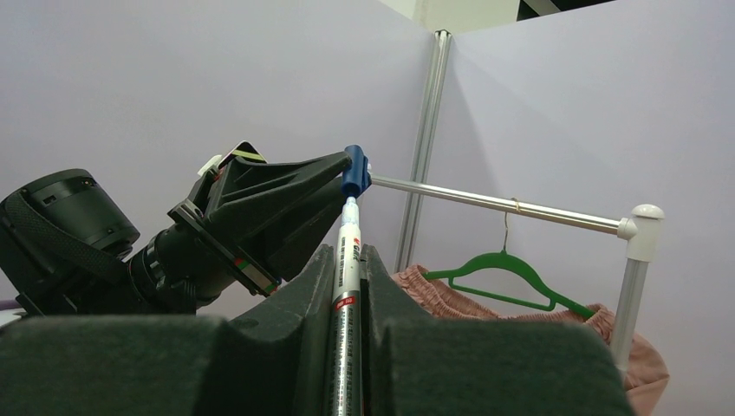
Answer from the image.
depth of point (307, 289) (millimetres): 97
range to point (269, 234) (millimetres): 220
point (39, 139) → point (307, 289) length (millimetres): 593
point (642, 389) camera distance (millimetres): 443
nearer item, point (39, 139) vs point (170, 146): point (39, 139)
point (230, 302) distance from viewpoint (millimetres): 709
